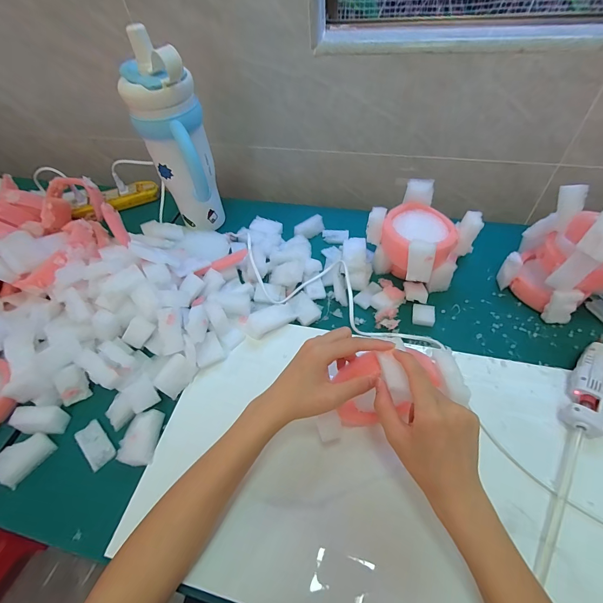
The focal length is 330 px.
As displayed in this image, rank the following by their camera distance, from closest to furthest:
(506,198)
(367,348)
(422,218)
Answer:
(367,348) → (422,218) → (506,198)

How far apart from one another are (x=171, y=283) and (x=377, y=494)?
1.208 feet

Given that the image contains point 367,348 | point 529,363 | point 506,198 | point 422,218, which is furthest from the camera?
point 506,198

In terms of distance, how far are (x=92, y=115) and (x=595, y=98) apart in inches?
42.13

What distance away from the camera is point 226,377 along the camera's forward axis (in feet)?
1.442

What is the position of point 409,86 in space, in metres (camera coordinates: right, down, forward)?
(0.186, -0.370, 0.569)

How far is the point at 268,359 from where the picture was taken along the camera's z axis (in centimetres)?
46.2

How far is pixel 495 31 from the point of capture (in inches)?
20.18

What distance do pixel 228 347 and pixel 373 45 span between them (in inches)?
21.30

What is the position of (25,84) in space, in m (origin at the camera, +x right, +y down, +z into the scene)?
(-0.673, -0.529, 0.807)

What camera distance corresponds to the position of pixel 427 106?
588 millimetres

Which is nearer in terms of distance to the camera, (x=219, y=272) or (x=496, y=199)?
(x=219, y=272)

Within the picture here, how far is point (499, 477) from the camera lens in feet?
1.118

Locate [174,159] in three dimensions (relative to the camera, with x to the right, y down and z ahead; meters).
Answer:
(-0.192, -0.216, 0.501)

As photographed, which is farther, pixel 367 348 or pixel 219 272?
pixel 219 272

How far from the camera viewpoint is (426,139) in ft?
2.074

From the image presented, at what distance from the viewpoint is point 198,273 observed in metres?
0.509

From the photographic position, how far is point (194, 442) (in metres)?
0.409

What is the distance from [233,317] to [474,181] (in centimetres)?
55.5

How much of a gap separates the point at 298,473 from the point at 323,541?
6.4cm

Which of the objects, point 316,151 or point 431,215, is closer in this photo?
point 431,215

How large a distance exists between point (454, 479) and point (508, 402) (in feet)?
0.580

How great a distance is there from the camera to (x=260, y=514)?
33.4cm
